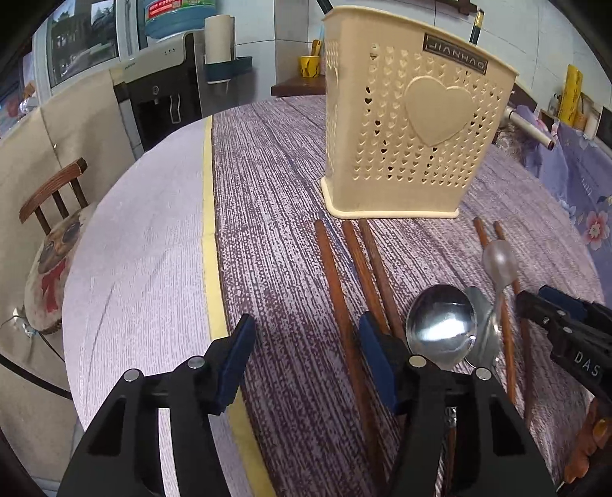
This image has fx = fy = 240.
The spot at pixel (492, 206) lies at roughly 8 in from the camera.
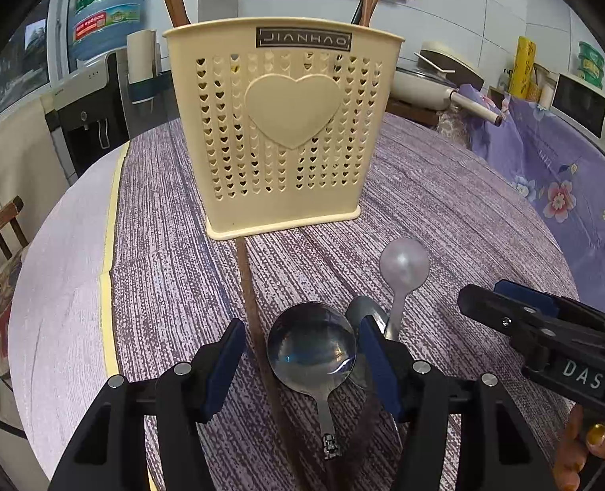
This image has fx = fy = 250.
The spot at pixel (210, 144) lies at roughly 5 in from the camera.
